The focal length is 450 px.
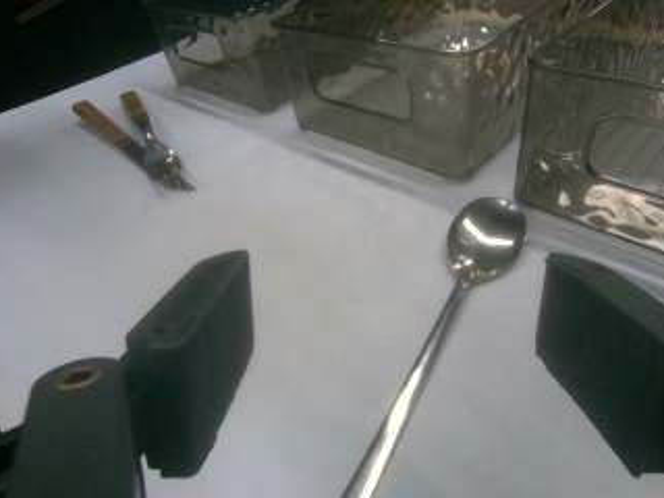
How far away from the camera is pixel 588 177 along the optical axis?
201 mm

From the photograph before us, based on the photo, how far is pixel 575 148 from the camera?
197mm

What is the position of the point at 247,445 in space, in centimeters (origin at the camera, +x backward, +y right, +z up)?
(-17.0, -3.1, -7.3)

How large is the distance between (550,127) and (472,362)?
11.2cm

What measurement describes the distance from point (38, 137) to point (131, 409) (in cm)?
43.5

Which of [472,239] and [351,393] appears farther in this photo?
[472,239]

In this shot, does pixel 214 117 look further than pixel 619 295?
Yes

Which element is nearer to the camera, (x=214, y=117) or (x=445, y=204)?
(x=445, y=204)

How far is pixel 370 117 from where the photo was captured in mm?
283

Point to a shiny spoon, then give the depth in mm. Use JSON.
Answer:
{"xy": [455, 301], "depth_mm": 201}

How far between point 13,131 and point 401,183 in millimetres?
377

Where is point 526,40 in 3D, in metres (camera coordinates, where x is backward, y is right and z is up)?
(-0.248, 0.109, 0.118)

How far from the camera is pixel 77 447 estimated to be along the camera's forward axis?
0.050 m

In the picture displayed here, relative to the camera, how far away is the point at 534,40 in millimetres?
254

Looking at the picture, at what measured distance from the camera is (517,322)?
0.615ft

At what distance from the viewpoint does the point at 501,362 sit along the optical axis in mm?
176

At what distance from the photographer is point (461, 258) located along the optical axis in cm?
21.9

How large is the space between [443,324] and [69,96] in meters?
0.473
